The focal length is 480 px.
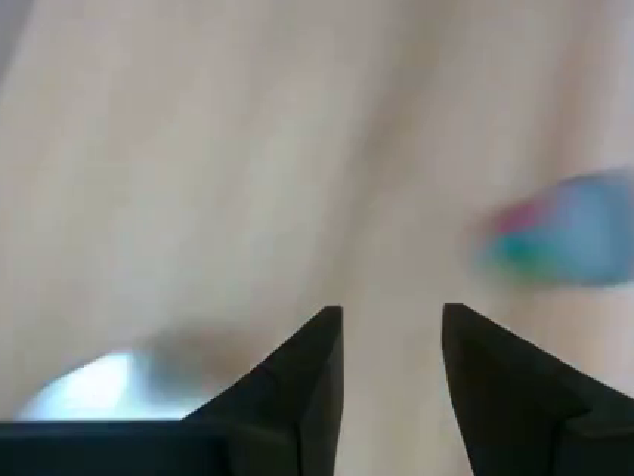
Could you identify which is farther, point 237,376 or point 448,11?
point 448,11

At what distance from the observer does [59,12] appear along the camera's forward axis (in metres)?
0.267

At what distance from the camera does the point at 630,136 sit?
13.26 inches

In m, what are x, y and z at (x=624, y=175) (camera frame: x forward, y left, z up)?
(0.333, -0.224, 0.046)

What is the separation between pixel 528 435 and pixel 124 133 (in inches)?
9.96

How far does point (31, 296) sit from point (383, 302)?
197mm

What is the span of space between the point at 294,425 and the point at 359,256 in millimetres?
257

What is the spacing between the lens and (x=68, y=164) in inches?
10.20

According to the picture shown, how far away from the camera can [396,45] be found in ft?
1.085

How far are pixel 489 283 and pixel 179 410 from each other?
0.681 feet

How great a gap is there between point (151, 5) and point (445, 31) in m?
0.194

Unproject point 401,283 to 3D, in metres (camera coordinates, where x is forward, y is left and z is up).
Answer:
(0.312, -0.056, -0.030)

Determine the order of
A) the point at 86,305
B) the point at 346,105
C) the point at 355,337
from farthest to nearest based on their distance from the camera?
the point at 355,337, the point at 346,105, the point at 86,305

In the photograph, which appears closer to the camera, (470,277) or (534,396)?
(534,396)

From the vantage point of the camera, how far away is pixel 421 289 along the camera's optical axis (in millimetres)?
313

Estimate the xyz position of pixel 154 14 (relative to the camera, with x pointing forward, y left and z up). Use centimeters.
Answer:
(27.2, 9.0, 12.4)

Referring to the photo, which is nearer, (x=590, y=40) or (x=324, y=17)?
(x=324, y=17)

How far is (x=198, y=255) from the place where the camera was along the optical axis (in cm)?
25.9

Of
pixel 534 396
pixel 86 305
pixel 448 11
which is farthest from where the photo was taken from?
pixel 448 11

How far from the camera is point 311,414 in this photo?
0.063 metres

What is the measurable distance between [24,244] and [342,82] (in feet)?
0.624

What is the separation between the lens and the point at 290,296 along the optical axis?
10.26 inches

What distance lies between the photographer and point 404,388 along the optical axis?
1.000 ft
